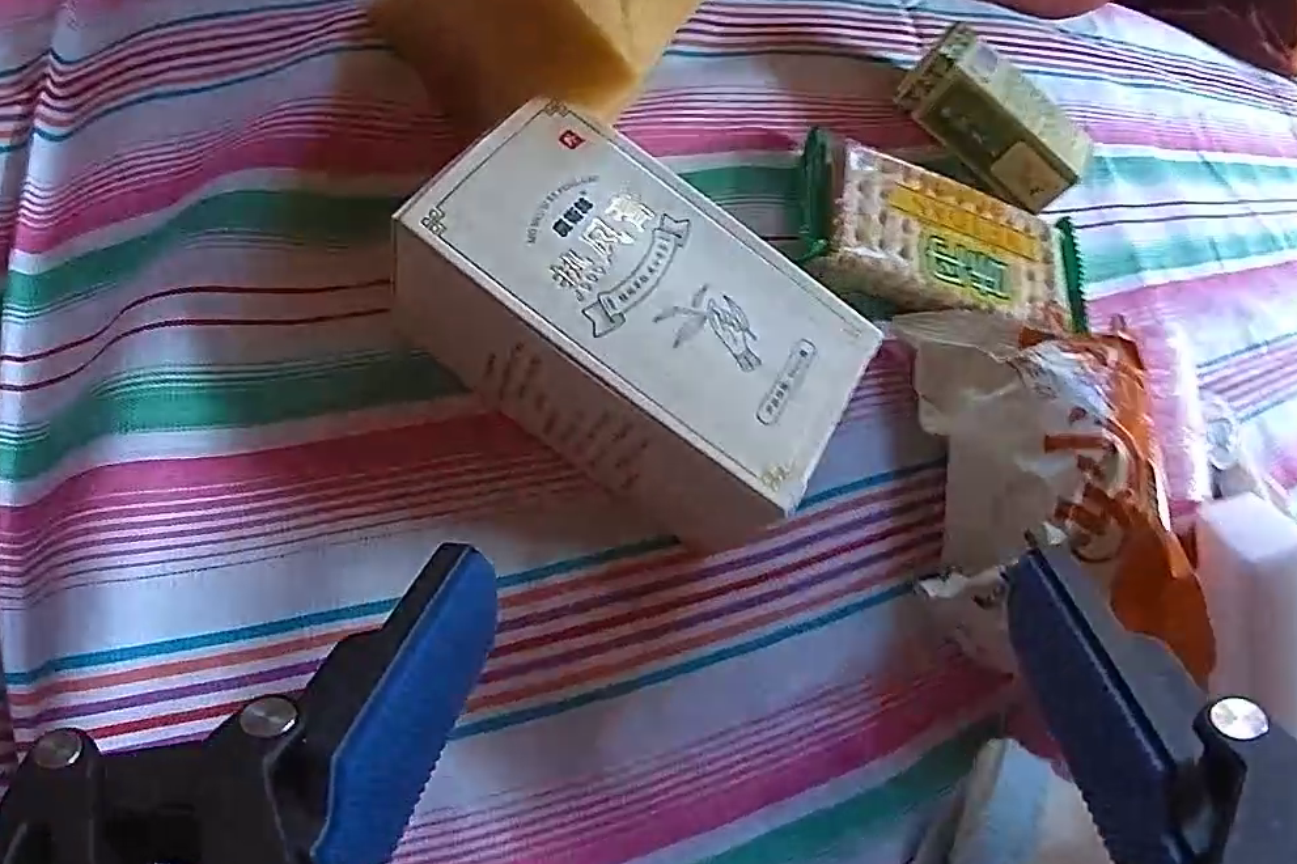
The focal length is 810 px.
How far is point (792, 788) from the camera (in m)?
0.174
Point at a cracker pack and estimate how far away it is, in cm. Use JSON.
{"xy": [939, 236], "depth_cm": 24.7}
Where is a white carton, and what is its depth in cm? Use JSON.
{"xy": [638, 321], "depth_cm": 15.6}
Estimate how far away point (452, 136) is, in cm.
21.1
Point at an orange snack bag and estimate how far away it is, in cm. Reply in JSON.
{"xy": [1083, 452], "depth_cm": 18.3}
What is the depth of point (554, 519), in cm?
18.2
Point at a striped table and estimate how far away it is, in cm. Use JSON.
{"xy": [114, 439], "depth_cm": 13.3}
